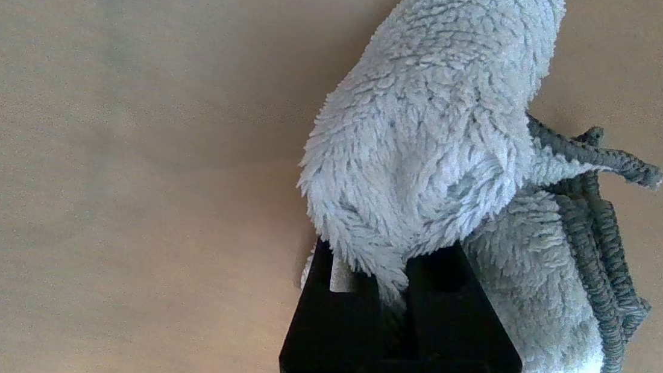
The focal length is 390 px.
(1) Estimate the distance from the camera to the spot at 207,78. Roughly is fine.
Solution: 142 mm
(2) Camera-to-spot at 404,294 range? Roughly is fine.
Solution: 89 mm
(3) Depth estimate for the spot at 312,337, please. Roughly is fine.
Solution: 77 mm
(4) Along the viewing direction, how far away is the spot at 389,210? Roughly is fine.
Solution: 92 mm
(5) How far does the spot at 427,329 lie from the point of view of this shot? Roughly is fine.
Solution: 78 mm
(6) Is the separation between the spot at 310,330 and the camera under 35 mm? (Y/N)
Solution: N
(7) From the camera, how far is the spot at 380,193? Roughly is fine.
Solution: 92 mm
